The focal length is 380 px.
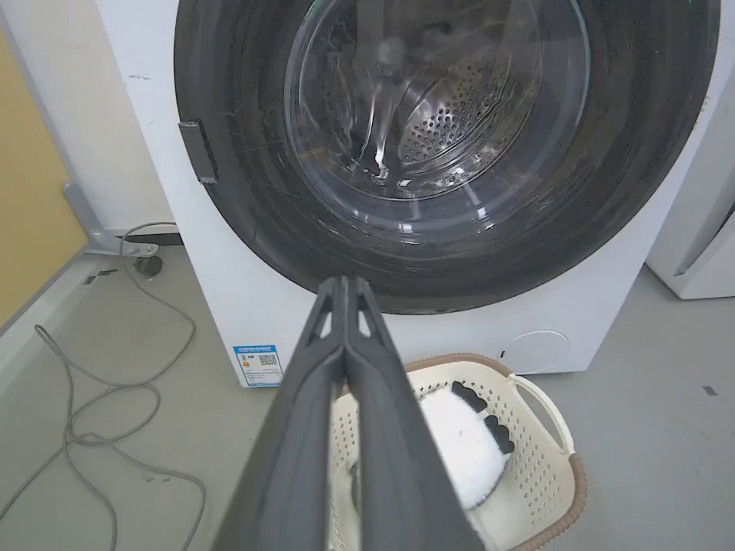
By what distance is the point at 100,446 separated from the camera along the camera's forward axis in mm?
628

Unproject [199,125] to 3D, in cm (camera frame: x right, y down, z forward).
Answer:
(-16.1, -14.3, 34.5)

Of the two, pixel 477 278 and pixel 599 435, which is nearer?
pixel 477 278

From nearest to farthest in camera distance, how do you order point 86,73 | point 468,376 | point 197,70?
point 197,70 < point 468,376 < point 86,73

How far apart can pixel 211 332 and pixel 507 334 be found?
612 mm

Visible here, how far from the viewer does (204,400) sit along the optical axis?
27.25 inches

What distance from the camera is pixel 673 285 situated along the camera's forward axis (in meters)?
0.83

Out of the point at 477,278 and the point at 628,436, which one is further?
the point at 628,436

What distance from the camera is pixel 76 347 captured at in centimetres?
81.3

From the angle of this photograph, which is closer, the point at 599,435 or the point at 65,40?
the point at 599,435

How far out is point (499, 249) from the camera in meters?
0.45

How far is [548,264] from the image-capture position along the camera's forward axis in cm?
45.4

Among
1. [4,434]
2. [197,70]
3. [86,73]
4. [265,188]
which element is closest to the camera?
[197,70]

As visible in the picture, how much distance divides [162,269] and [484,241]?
0.91m

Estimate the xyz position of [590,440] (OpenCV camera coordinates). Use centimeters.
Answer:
(35.5, 26.4, 60.5)

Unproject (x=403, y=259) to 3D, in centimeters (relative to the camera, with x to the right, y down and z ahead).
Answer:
(4.3, -1.9, 46.4)

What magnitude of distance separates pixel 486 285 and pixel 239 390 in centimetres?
49.9

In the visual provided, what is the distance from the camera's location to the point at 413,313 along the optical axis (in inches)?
19.85

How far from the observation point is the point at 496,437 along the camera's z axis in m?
0.50

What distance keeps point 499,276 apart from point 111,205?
1.06 m

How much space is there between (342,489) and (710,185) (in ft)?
2.82

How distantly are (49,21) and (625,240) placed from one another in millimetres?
1158

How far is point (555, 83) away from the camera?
1.286 ft
